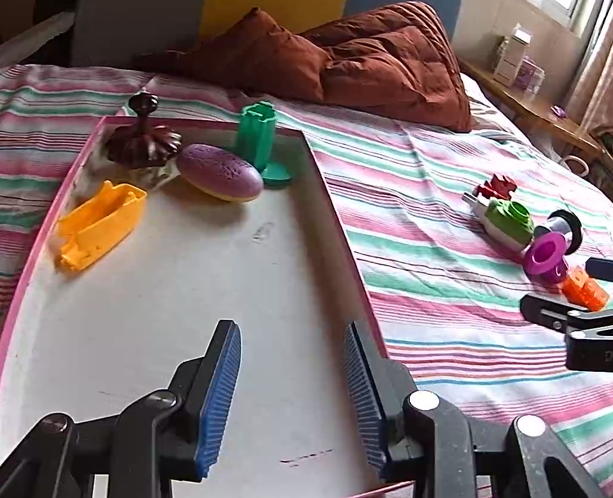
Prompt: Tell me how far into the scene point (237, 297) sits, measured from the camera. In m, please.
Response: Approximately 0.218 m

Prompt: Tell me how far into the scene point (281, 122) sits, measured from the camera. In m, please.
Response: Approximately 0.392 m

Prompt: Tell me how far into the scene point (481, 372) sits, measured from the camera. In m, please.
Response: Approximately 0.225 m

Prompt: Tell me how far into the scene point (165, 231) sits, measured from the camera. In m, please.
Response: Approximately 0.240 m

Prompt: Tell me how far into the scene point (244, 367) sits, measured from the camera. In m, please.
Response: Approximately 0.187 m

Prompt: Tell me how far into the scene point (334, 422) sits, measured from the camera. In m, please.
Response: Approximately 0.176 m

